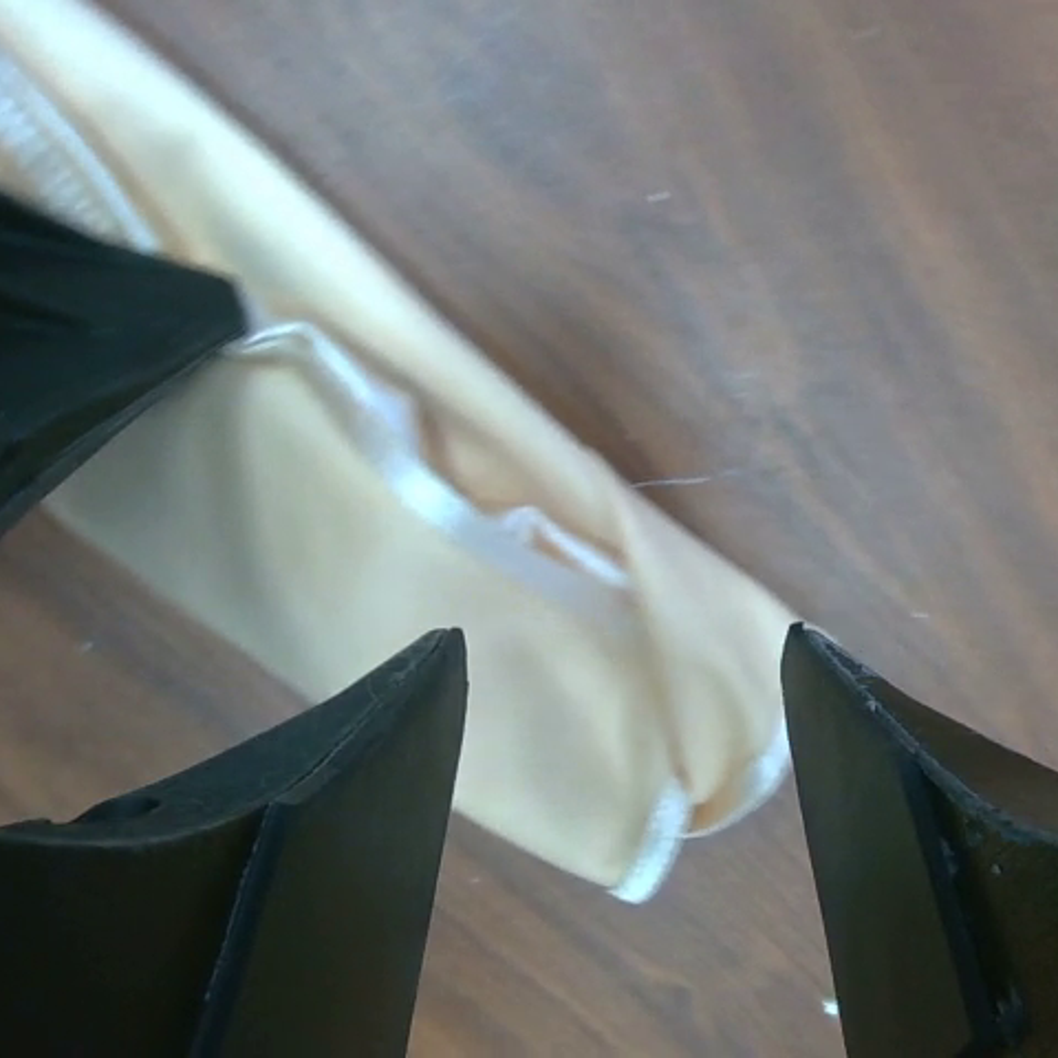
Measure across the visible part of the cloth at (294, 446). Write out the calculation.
Physical size ≈ 9.7 cm
Opposite edges: (162, 596), (423, 302)
Size in the image = √((423 − 162)² + (596 − 302)²) = 393 px
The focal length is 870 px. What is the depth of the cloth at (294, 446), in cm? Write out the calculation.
Depth = focal length × physical size ÷ size in the image = 870 × 9.7 ÷ 393 = 21.5 cm
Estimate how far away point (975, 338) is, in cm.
20.8
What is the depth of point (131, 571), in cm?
21.3
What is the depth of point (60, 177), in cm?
19.3
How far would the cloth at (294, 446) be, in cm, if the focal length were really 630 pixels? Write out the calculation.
Depth = focal length × physical size ÷ size in the image = 630 × 9.7 ÷ 393 = 15.5 cm
